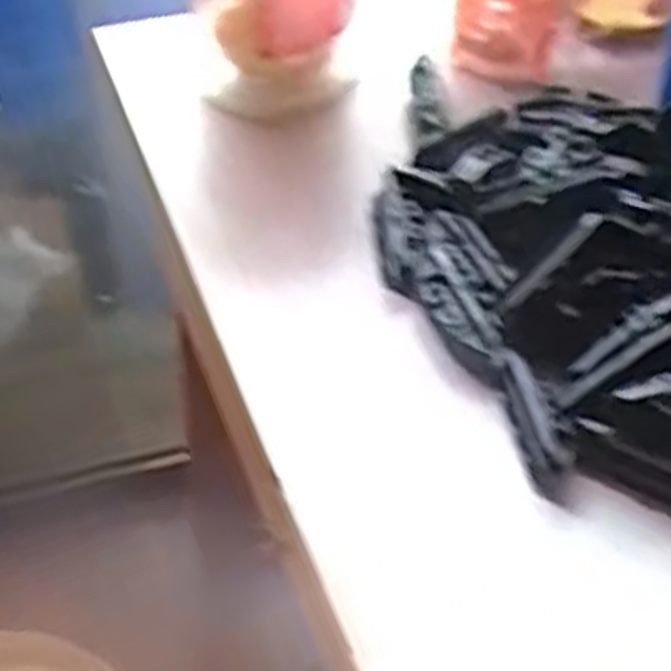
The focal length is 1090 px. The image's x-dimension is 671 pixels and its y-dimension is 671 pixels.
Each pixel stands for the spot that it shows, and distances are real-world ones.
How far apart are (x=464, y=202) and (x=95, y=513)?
36.54 inches

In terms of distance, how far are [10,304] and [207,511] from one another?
0.37m

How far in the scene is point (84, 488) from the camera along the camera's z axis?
4.543 feet

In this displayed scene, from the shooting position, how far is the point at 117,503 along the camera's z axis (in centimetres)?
135.2

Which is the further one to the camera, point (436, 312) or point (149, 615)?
point (149, 615)

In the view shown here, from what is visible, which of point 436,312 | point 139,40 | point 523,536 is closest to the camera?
point 523,536

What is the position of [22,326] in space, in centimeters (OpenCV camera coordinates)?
(-40.4, -1.2, 140.3)

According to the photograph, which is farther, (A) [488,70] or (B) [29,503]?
(B) [29,503]

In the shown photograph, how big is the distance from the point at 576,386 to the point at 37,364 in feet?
3.54

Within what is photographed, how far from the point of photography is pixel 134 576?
131.3 cm

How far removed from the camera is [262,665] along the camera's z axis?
1.24 m

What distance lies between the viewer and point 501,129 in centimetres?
61.4

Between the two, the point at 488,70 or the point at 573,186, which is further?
the point at 488,70

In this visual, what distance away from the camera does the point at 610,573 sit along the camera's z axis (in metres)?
0.45

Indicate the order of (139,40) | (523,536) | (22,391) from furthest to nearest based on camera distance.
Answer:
(22,391), (139,40), (523,536)

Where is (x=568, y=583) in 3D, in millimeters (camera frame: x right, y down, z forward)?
(94, 100, 442)

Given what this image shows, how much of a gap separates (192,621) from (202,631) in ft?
0.06

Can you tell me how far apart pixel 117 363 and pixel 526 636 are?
1096mm

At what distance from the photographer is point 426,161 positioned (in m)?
0.59

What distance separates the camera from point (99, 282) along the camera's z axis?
1.11 meters

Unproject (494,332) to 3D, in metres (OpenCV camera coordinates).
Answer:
(0.074, -0.001, 0.509)

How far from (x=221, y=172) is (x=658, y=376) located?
11.26 inches

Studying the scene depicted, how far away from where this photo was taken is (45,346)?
4.669 feet
